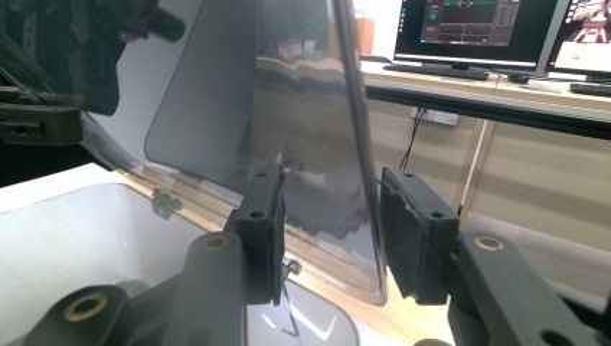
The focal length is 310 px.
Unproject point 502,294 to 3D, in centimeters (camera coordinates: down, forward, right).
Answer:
(2.1, 5.4, 3.4)

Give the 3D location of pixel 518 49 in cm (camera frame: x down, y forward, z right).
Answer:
(-49.9, 126.5, 86.9)

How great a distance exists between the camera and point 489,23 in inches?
51.09

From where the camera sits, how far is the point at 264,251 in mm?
75

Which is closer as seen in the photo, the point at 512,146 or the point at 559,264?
the point at 512,146

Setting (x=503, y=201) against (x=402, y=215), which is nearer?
(x=402, y=215)

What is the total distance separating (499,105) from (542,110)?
3.55 inches

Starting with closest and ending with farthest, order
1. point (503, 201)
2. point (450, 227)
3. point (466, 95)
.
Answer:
1. point (450, 227)
2. point (466, 95)
3. point (503, 201)

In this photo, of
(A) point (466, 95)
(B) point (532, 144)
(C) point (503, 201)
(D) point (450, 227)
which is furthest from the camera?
(C) point (503, 201)

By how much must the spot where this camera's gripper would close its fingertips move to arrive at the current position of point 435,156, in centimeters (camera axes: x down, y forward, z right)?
(-7.0, 113.7, 51.5)

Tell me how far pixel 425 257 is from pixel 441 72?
1.465 metres

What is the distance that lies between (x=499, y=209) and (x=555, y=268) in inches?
16.36

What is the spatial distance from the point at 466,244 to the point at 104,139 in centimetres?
22.9

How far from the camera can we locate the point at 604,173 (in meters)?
0.994

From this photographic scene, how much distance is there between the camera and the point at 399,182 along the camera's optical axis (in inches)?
3.67

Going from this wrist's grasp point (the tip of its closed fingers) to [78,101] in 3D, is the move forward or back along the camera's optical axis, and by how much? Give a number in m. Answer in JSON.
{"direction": "forward", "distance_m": 0.089}

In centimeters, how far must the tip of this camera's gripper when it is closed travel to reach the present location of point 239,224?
4.6

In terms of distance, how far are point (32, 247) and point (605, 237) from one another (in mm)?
1478

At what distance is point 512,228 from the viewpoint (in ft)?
4.024

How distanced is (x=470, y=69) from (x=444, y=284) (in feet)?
5.216

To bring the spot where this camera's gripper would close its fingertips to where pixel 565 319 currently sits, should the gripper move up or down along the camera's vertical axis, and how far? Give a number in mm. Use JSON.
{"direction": "down", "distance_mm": 17}

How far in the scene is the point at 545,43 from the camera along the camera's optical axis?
1206 mm

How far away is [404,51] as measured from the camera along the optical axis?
1.532 metres

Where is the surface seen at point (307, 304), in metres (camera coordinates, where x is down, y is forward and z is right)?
(0.067, 0.158, 0.001)

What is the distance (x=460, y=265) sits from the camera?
69mm

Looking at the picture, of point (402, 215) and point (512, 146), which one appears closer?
point (402, 215)

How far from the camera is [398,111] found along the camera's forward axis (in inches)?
49.81
